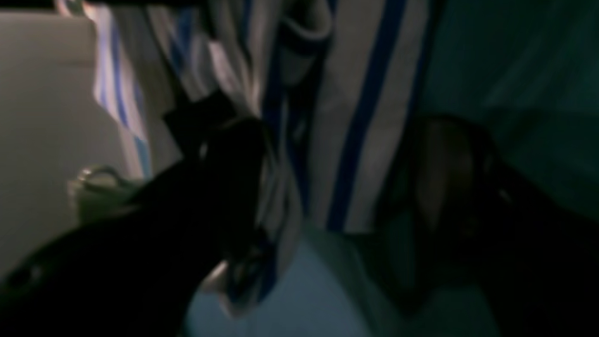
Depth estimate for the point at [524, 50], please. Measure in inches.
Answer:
About 3.3 in.
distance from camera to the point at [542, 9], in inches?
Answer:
Around 3.1 in.
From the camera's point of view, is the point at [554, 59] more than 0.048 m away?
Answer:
yes
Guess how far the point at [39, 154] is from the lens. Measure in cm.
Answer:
Estimated at 64.2 cm.
